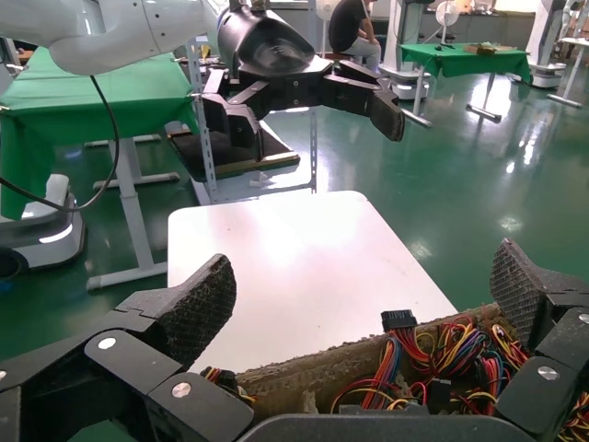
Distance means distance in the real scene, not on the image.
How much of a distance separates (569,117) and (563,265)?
2328mm

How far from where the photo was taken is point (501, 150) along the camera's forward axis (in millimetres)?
2781

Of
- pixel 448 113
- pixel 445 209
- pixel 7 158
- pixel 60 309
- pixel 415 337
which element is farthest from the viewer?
pixel 448 113

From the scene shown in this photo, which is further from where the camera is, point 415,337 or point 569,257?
point 569,257

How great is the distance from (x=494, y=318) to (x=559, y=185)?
7.830 ft

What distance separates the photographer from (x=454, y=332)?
411 millimetres

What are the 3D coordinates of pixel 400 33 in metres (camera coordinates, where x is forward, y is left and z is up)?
(3.481, -0.943, 1.658)

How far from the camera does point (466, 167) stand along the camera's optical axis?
2.568 metres

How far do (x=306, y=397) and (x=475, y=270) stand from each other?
5.037ft

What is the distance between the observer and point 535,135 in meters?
2.991

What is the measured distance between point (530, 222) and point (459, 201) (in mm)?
386

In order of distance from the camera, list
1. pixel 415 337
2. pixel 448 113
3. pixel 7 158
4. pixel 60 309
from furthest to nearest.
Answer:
1. pixel 448 113
2. pixel 60 309
3. pixel 7 158
4. pixel 415 337

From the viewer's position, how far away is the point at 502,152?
274.0 centimetres

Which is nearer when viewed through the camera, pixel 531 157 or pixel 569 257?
pixel 569 257

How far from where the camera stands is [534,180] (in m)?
2.398

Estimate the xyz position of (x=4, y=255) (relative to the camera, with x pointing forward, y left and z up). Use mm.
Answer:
(1659, 1119, -135)

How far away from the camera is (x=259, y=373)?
0.390m

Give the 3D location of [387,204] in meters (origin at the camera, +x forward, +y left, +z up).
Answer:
(2.213, -0.525, 0.089)

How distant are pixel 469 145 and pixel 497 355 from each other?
2.820m

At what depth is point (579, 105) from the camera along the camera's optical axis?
141.33 inches

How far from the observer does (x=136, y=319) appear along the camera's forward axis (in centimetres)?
10.4

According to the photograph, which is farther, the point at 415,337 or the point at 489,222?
the point at 489,222

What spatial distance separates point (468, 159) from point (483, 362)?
258.4 centimetres
